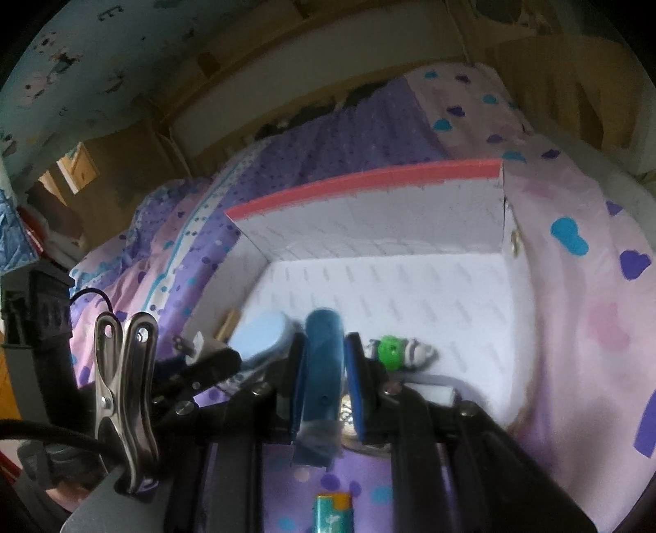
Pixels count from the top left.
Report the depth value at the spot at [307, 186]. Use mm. Approximately 205mm.
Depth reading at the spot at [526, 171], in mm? 234mm or so.
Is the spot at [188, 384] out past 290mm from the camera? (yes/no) No.
